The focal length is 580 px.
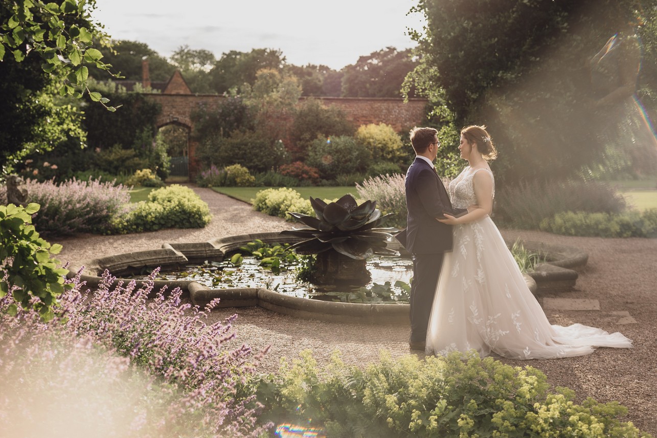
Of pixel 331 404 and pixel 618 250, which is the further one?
pixel 618 250

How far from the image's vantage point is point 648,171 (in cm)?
2697

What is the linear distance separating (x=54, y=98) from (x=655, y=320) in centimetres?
1245

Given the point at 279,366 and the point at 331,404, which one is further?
the point at 279,366

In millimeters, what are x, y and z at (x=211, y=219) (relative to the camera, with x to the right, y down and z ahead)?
(-2278, 5, 11159)

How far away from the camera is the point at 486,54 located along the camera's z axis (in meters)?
11.4

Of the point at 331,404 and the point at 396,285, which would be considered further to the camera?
the point at 396,285

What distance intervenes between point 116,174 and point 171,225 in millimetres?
12060

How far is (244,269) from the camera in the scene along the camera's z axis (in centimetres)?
707

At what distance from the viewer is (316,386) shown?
2750 millimetres

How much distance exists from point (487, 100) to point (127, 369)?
10.4 meters

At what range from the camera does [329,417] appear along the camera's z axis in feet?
8.78

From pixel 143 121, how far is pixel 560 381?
75.8 ft

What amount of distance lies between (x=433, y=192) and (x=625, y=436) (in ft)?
7.28

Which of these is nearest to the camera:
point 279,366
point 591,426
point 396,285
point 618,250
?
point 591,426

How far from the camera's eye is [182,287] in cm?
556

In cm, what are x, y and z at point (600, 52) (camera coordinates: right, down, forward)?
(517, -318, 1109)

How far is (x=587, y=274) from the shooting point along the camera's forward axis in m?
7.30

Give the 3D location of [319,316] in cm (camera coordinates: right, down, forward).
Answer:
(-8, 85, 508)

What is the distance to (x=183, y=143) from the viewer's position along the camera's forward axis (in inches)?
1654

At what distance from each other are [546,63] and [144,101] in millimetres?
17903

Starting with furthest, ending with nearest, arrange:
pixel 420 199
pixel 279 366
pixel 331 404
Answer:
1. pixel 420 199
2. pixel 279 366
3. pixel 331 404

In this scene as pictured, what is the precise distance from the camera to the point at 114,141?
77.0 ft
